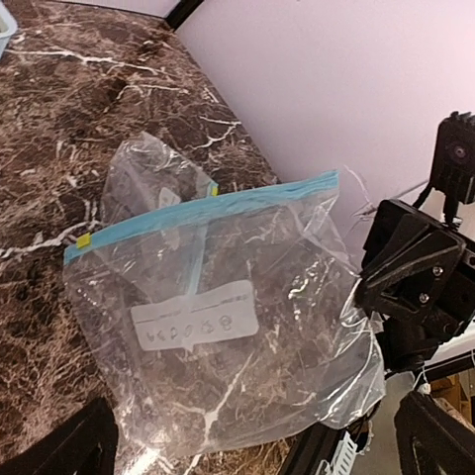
Q: if the hand moves 300 millimetres straight ahead, does it still fall short of the marble at [87, 76]
Yes or no?
A: yes
Q: How far to the side of the end effector does the bag at [276, 335] lie, in millimetres? Count left as positive.
A: -12
Q: how do i move the hand so it points straight at the marble at [87, 76], left/right and up/down
(Unit: millimetres) Positive means left and down.
A: (215, -129)
Q: Suppose you drive the end effector forward by 50 millimetres. Would you still come up short of the bag at [276, 335]? Yes or no?
A: yes
